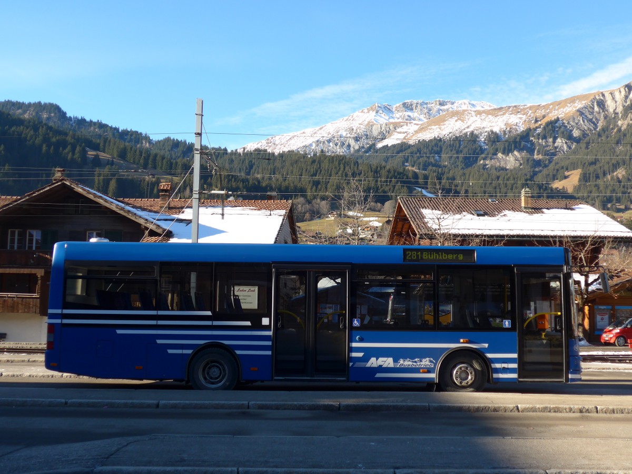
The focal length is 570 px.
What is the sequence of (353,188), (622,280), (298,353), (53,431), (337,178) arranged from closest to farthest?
1. (53,431)
2. (298,353)
3. (622,280)
4. (353,188)
5. (337,178)

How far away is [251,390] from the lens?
444 inches

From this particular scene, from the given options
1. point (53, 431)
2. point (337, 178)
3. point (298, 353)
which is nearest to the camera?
point (53, 431)

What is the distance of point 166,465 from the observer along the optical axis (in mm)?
6227

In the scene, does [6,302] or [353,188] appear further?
[353,188]

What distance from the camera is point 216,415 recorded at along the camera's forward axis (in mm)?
9258

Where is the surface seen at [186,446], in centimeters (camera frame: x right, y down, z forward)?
(-159, 257, 702)

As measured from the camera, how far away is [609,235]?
37.7m

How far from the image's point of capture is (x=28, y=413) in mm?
9266

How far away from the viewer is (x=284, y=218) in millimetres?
38031

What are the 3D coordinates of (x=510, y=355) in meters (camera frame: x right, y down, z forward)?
(3.94, 2.39, 11.58)

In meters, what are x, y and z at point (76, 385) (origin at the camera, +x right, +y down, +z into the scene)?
(-5.40, 3.35, 12.88)

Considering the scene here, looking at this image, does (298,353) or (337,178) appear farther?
(337,178)

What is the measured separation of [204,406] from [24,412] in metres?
2.89

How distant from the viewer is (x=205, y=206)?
140ft

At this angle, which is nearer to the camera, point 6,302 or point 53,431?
point 53,431

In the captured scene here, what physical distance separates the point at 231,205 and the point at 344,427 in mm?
35939

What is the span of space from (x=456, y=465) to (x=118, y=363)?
7.59 metres

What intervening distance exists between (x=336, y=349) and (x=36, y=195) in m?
28.3

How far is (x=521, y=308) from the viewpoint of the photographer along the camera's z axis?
11.8 metres

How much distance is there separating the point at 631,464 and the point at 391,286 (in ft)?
19.2

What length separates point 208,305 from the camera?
1172 centimetres

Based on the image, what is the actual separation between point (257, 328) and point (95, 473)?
580cm
